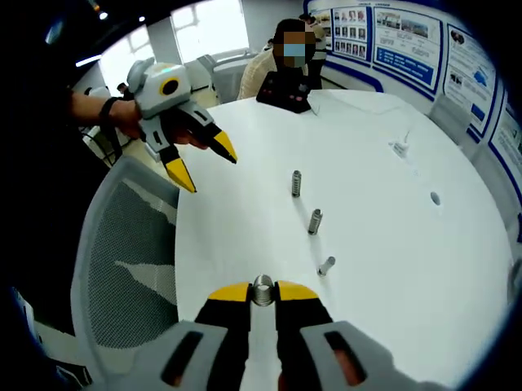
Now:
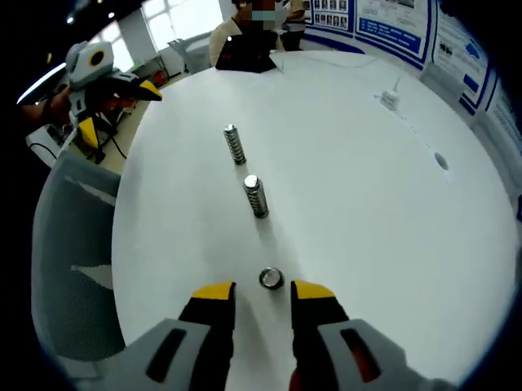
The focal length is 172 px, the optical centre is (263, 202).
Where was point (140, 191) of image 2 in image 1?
[205, 205]
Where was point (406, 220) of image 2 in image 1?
[401, 241]
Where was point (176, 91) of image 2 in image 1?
[221, 116]
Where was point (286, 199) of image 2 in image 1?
[326, 224]
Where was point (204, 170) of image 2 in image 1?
[266, 197]
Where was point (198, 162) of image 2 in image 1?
[260, 190]
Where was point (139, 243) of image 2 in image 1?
[208, 248]
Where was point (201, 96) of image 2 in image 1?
[249, 128]
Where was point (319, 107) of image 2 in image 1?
[347, 154]
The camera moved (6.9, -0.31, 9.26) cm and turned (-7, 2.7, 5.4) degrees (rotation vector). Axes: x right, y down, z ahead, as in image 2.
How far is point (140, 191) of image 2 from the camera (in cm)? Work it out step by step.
In image 1: (205, 205)
Lens distortion: too large to triangulate
Depth ≈ 22.5 cm
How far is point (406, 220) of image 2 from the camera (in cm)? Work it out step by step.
In image 1: (401, 241)
Lens distortion: too large to triangulate
Depth ≈ 15.4 cm
